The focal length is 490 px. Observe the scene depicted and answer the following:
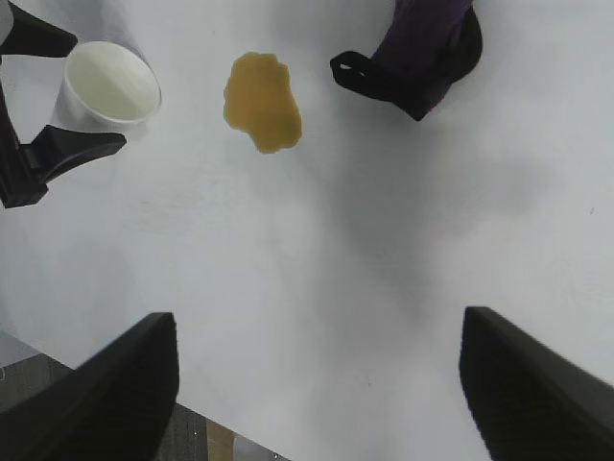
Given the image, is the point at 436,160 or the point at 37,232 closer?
the point at 436,160

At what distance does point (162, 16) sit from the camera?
384 mm

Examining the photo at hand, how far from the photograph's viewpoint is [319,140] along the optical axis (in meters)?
0.33

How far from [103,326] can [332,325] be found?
258mm

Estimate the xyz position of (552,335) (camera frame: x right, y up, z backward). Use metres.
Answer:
(0.129, -0.062, -0.265)

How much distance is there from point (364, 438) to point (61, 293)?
345 mm

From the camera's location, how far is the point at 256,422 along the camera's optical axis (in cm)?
38.3

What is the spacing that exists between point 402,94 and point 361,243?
0.11 meters

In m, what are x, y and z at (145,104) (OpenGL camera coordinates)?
(-0.135, 0.095, -0.406)

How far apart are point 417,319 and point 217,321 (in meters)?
0.17

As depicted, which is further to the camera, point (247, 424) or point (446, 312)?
point (247, 424)

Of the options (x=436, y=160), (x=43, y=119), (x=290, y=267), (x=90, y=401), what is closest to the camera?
(x=90, y=401)

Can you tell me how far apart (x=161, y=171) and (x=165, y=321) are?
0.32 metres

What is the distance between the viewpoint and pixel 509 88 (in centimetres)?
26.1

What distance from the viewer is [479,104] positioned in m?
0.27

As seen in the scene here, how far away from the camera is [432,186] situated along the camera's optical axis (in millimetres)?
290

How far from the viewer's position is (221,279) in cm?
38.6

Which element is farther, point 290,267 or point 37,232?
point 37,232

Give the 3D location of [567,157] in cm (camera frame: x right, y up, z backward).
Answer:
(13.1, 3.1, -25.2)

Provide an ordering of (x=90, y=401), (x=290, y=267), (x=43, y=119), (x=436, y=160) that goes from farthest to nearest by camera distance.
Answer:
(x=43, y=119)
(x=290, y=267)
(x=436, y=160)
(x=90, y=401)

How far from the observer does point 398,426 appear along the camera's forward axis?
31.8cm

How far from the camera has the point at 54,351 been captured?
1.738ft

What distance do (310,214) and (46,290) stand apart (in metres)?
0.34
